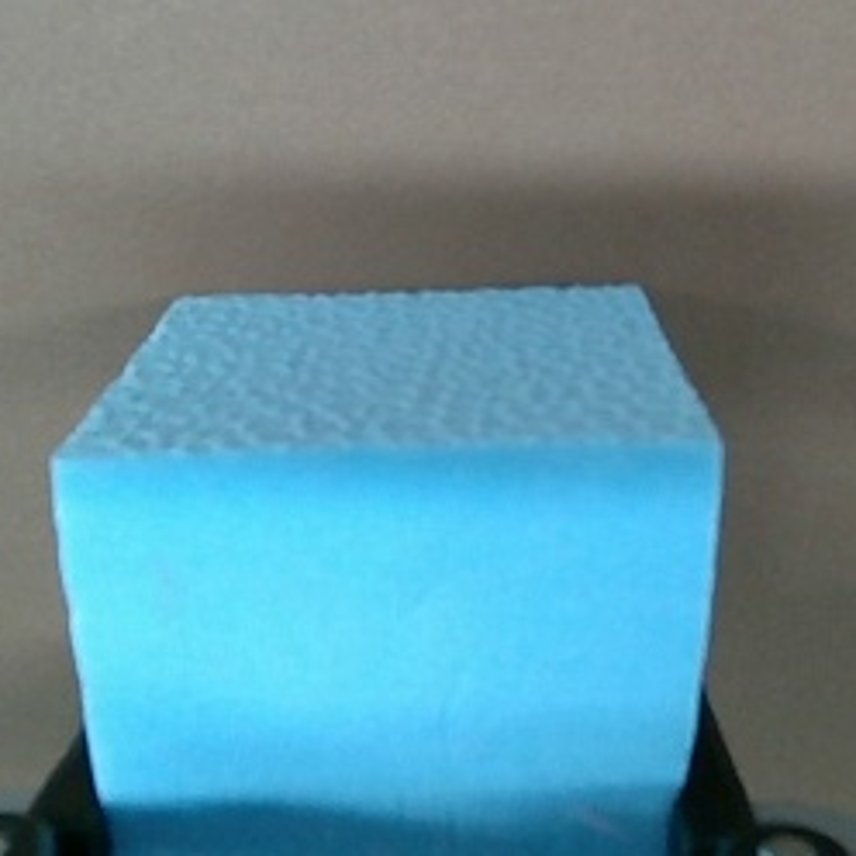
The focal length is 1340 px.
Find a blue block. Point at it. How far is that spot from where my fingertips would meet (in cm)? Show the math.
Where the fingertips would meet: pixel (421, 729), depth ~ 16.4 cm
Blue block: pixel (388, 540), depth ~ 11.6 cm
Forward = object depth - fingertip depth = 11.6 - 16.4 = -4.8 cm
Right of the fingertips ~ 0.0 cm
Down from the fingertips ~ -3.4 cm
Total distance = sqrt(forward**2 + right**2 + down**2) = sqrt((-4.8)**2 + 0.0**2 + (-3.4)**2) = 5.9 cm
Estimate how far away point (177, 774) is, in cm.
12.0
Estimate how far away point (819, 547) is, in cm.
18.2
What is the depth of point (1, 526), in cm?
17.5
